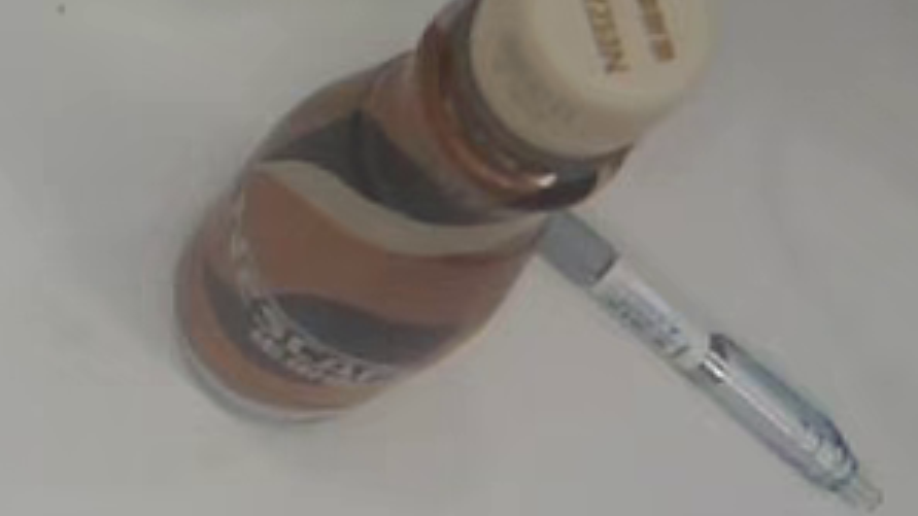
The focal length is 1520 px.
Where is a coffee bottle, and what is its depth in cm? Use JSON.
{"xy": [375, 233], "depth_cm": 26.5}
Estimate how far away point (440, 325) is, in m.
0.284
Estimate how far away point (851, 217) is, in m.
0.425
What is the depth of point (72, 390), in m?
0.351
